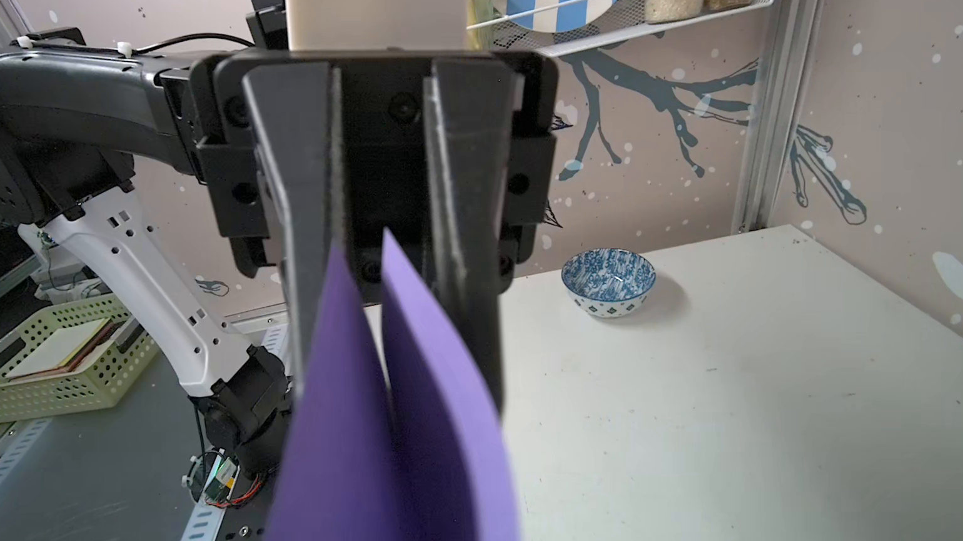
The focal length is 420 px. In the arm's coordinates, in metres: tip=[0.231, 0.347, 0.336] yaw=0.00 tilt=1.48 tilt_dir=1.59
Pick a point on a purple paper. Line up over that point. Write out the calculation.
Purple paper: pixel (456, 510)
Where the gripper would land: below the image
Error right in the image ≈ 0.010 m
Error up in the image ≈ -0.027 m (measured in the arm's xy plane; from this camera angle, the point appears above the landing spot)
Image right, in the arm's axes = (cos(yaw), sin(yaw)) = (cos(0.00), sin(0.00)) = (1.000, 0.000)
Image up, in the arm's axes = (-sin(yaw), cos(yaw)) = (0.000, 1.000)
Move = error right * image right + error up * image up = 0.010 * (1.000, 0.000) + (-0.027) * (0.000, 1.000) = (0.010, -0.027) m
Target = tip + move = (0.231, 0.347) + (0.010, -0.027) = (0.241, 0.320) m
Distance to move = sqrt(0.010^2 + (-0.027)^2) = 0.029 m
Lined up before moving (within 0.02 m)? 0.029 >= 0.02, so no
